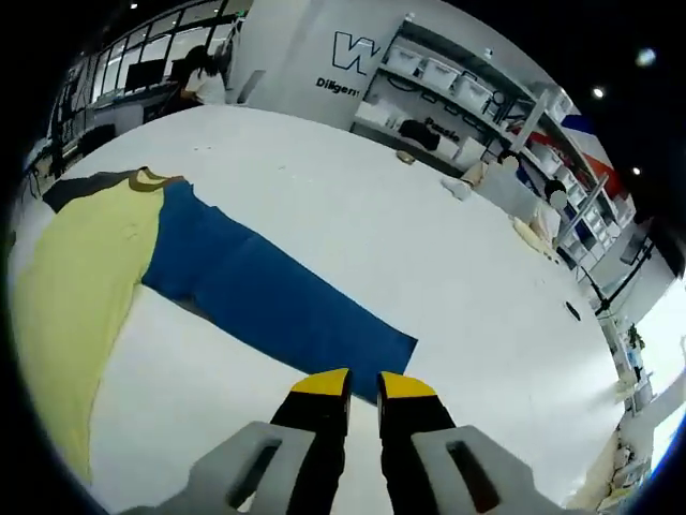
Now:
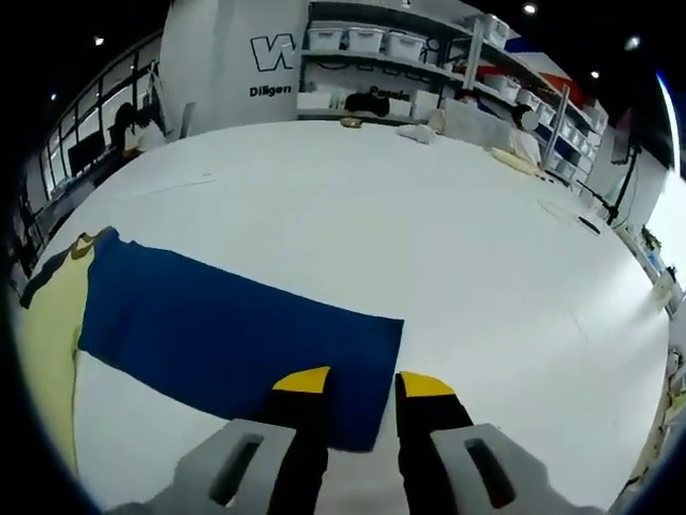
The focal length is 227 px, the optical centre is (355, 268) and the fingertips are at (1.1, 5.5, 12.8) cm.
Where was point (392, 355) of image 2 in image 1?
[402, 368]
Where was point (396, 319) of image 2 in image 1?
[412, 337]
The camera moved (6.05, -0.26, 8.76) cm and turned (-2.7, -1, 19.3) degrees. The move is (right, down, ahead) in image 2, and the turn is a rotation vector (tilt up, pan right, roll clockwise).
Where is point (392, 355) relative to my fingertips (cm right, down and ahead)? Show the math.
Match in image 1: (402, 368)
Lens distortion: too large to triangulate
Depth by eye ~ 13.4 cm
Right of the camera ~ 2.3 cm
Down from the camera ~ 5.5 cm
From the fingertips = (right, down, depth) - fingertips = (2.3, 5.5, 13.4) - (1.1, 5.5, 12.8) = (1.2, 0.0, 0.6) cm
Between the fingers? maybe
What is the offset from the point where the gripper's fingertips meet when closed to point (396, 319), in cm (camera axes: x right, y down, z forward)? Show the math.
Match in image 1: (412, 337)
Lens distortion: too large to triangulate
Depth by eye ~ 15.5 cm
Right of the camera = (x - centre x) * depth / focal length = (396 - 355) * 15.5 / 227 = 2.8 cm
Down from the camera = (y - centre y) * depth / focal length = (319 - 268) * 15.5 / 227 = 3.5 cm
From the fingertips = (right, down, depth) - fingertips = (2.8, 3.5, 15.5) - (1.1, 5.5, 12.8) = (1.7, -2.0, 2.7) cm
Between the fingers? no
